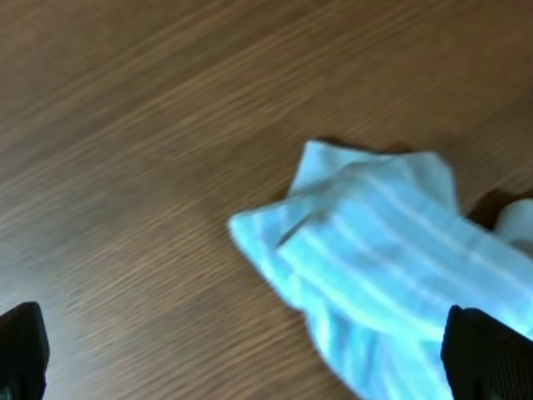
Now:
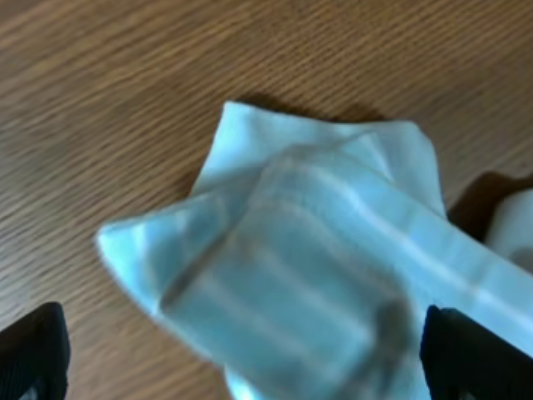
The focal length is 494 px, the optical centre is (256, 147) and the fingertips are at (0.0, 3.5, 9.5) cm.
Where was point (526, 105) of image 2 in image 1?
[519, 142]
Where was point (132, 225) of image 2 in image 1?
[252, 214]
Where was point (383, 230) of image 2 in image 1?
[407, 213]
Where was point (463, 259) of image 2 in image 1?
[462, 232]
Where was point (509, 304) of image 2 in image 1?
[496, 265]
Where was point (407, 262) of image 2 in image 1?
[421, 231]
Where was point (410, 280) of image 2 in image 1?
[423, 244]
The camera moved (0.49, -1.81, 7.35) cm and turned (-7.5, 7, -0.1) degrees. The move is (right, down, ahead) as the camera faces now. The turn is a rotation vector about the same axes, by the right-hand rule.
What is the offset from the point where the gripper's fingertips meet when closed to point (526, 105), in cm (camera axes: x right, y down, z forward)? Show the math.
Match in image 1: (519, 142)
Lens distortion: small
Corrected for the turn = (519, 142) rotated by (7.5, -7, 0.1) degrees = (448, 79)
Disparity in x = 448 − 526 = -78 px
Pixels from centre = 448 − 256 = 192 px
Depth = (focal length × move right − pixels from centre × move ahead) / disparity = (494 × 0.49 − 192 × 7.35) / (-78) = (242.06 − 1411.2) / (-78) = -1169.14 / (-78) = 15.0 cm
Right of the camera = (x − centre x) × depth / focal length = (526 − 256) × 15.0 / 494 = 8.2 cm
Down from the camera = (y − centre y) × depth / focal length = (105 − 147) × 15.0 / 494 = -1.3 cm
From the fingertips = (right, down, depth) − fingertips = (8.2, -1.3, 15.0) − (0.0, 3.5, 9.5) = (8.2, -4.8, 5.5) cm
If I closed now, would that point be between the fingertips? no
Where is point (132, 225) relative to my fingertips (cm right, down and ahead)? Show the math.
Match in image 1: (252, 214)
Lens distortion: small
Corrected for the turn = (252, 214) rotated by (7.5, -7, 0.1) degrees = (191, 149)
Disparity in y = 149 − 225 = -76 px
Pixels from centre = 149 − 147 = 2 px
Depth = (focal length × move down − pixels from centre × move ahead) / disparity = (494 × (-1.81) − 2 × 7.35) / (-76) = (-894.14 − 14.7) / (-76) = -908.84 / (-76) = 12.0 cm
Right of the camera = (x − centre x) × depth / focal length = (132 − 256) × 12.0 / 494 = -3.0 cm
Down from the camera = (y − centre y) × depth / focal length = (225 − 147) × 12.0 / 494 = 1.9 cm
From the fingertips = (right, down, depth) − fingertips = (-3.0, 1.9, 12.0) − (0.0, 3.5, 9.5) = (-3.0, -1.6, 2.5) cm
If I closed now, would that point be between the fingertips? no
